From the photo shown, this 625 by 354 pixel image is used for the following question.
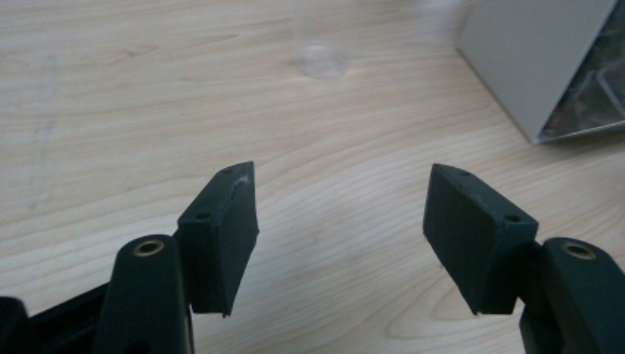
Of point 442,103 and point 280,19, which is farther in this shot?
point 280,19

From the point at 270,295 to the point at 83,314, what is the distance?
0.12 meters

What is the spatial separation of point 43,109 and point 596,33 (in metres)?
0.37

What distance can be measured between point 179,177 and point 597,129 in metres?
0.27

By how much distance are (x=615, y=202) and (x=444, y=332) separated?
16.3 cm

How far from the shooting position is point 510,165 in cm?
23.3

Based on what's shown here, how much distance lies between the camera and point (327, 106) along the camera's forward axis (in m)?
0.26

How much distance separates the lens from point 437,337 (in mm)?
166

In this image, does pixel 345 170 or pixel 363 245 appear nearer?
pixel 363 245

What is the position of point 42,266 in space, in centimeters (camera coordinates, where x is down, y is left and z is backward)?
(4.9, 14.8, -17.3)

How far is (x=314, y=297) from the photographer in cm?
17.4

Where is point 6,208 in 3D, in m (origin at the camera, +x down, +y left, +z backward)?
(0.019, 0.183, -0.190)

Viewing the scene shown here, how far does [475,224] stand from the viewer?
80 millimetres

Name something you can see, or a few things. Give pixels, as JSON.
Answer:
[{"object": "small clear round cap", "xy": [322, 61]}]

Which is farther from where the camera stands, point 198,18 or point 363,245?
point 198,18

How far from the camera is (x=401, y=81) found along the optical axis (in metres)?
0.28

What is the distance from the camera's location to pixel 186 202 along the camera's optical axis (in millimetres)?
200

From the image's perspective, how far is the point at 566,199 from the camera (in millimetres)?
219
